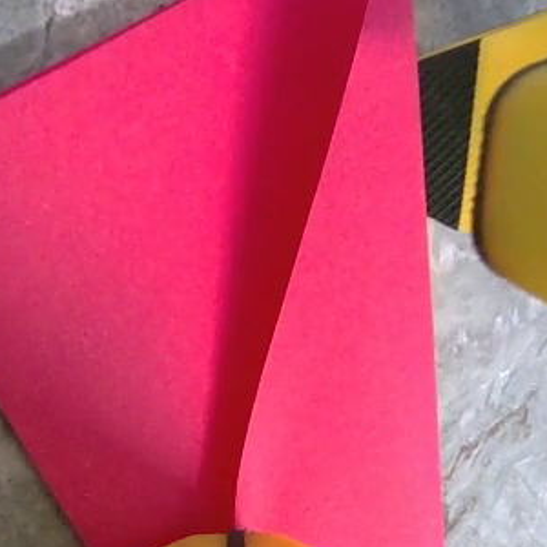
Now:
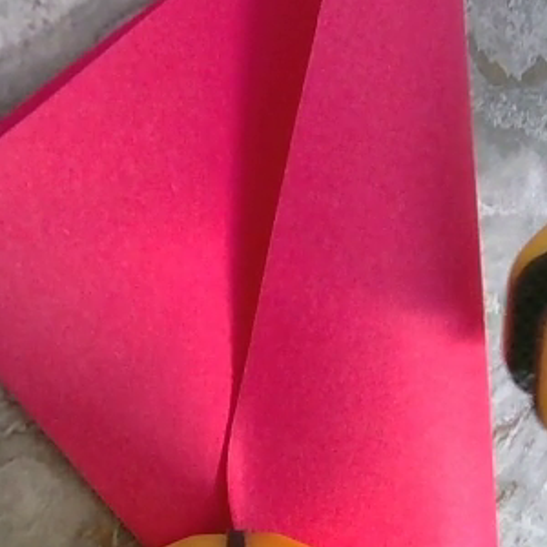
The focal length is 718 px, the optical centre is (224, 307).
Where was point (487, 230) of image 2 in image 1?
[462, 272]
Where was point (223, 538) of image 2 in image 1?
on the gripper
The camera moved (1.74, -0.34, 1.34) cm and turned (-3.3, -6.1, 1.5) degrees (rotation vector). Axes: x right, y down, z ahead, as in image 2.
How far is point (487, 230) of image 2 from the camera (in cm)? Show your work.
Same point in image 1: (462, 272)
Lens distortion: small
With the camera's turn undone = (462, 272) rotated by (3.3, 6.1, -1.5) degrees = (550, 220)
Disparity in x = 550 - 487 = 63 px
Pixels from centre = 550 - 224 = 326 px
Depth = (focal length · move right - pixels from centre · move ahead) / disparity = (718 · 1.74 - 326 · 1.34) / 63 = (1249.32 - 436.84) / 63 = 812.48 / 63 = 12.9 cm
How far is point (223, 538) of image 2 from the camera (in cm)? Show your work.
Same point in image 1: it moves with the camera, so can't triangulate
Depth ≈ 8.6 cm
